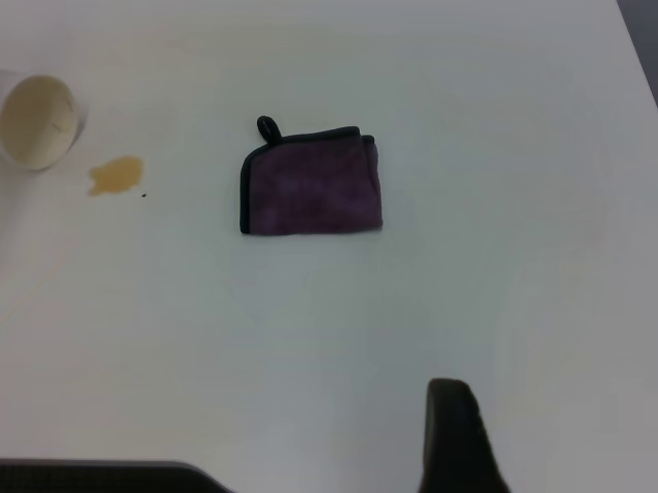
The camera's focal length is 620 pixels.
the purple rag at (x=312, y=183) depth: 23 in
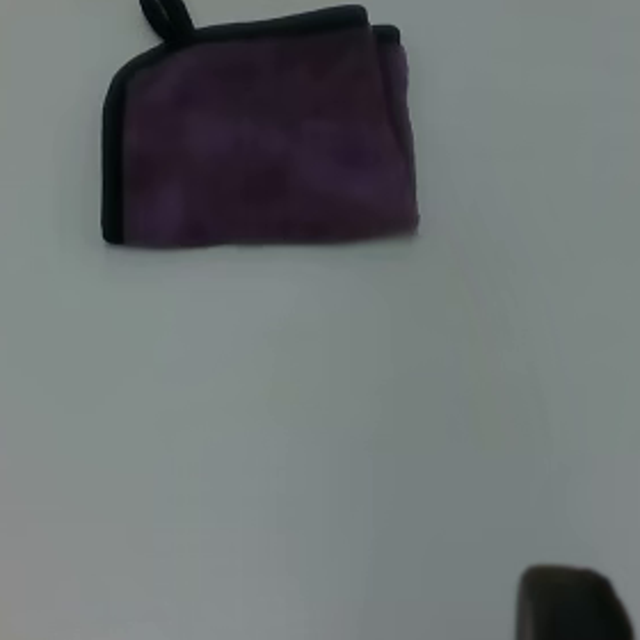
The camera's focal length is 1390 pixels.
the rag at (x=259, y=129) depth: 23 in
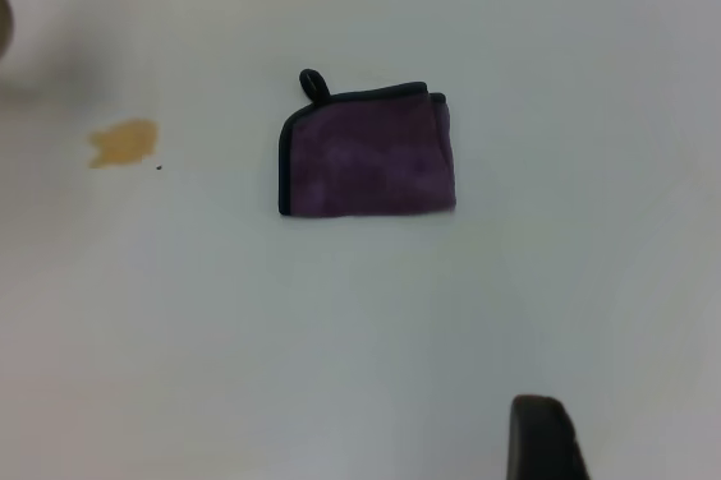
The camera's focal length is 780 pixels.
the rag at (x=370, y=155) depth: 23 in
